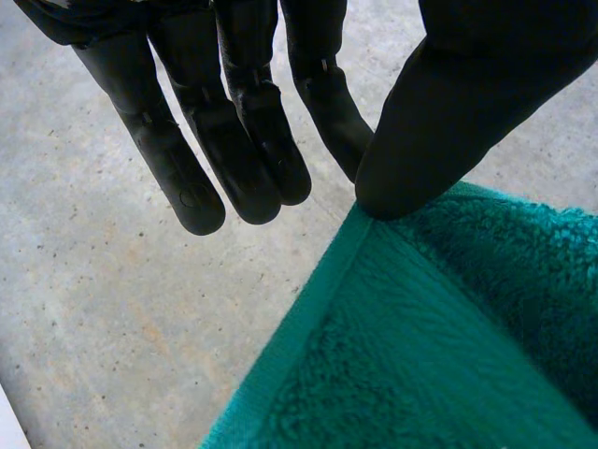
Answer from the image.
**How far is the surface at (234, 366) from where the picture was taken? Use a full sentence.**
The depth of the surface at (234, 366) is 0.55 metres.

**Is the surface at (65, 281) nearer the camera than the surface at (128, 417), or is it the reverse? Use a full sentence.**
Looking at the surface at (65, 281) and the surface at (128, 417), what sits nearer the lens is the surface at (128, 417).

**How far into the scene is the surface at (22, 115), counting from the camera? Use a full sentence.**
In this image, the depth of the surface at (22, 115) is roughly 0.76 metres.

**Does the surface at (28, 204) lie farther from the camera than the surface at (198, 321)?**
Yep.

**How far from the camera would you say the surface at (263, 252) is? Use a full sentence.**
The depth of the surface at (263, 252) is 0.60 metres.

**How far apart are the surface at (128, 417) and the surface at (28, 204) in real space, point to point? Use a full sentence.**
Taking depth into account, the surface at (128, 417) and the surface at (28, 204) are 0.44 metres apart.

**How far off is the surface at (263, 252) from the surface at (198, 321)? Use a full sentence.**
Measured in 3D, the distance from the surface at (198, 321) to the surface at (263, 252) is 0.15 metres.

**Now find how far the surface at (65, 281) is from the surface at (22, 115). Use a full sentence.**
The real-world distance between the surface at (22, 115) and the surface at (65, 281) is approximately 0.40 metres.

